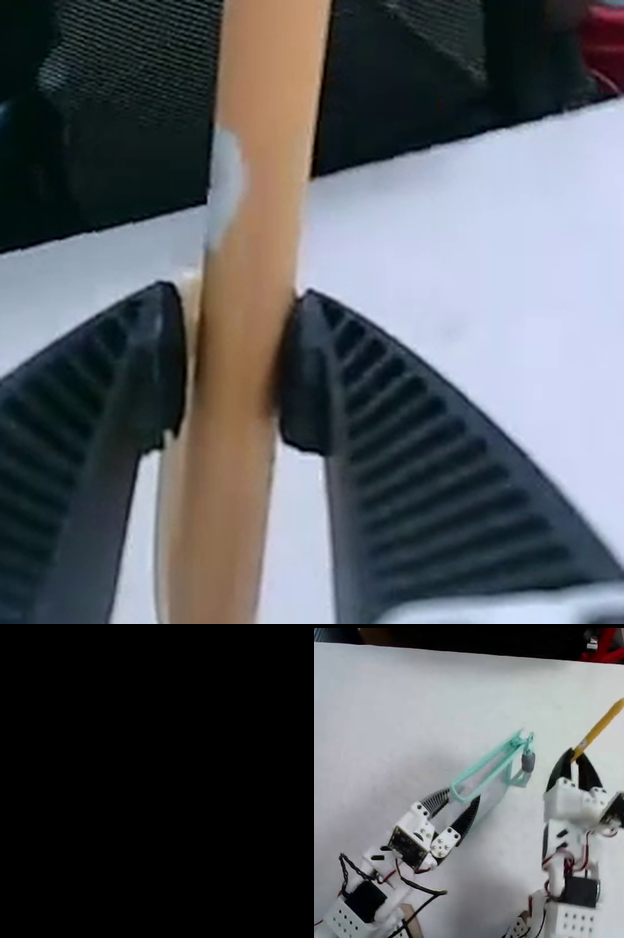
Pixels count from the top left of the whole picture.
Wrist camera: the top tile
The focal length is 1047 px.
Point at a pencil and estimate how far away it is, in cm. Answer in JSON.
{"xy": [257, 112], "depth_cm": 13.1}
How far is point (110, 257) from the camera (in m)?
0.50
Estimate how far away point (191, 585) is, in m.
0.15
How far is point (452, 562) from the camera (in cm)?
9.0
